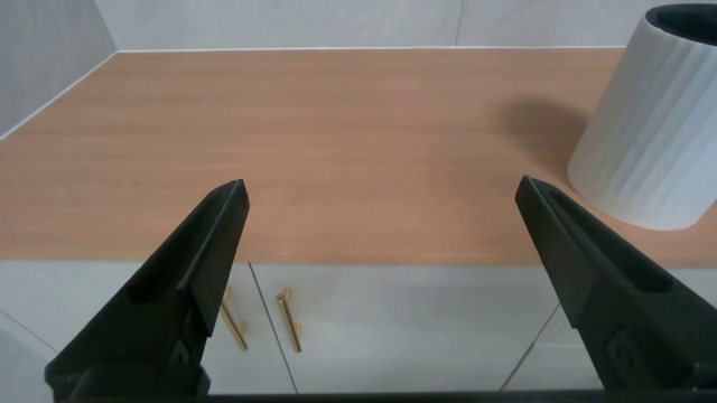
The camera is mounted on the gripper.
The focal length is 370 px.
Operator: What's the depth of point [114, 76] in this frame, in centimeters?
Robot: 68.2 centimeters
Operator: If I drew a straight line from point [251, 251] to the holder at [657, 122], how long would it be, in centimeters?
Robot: 39.0 centimeters
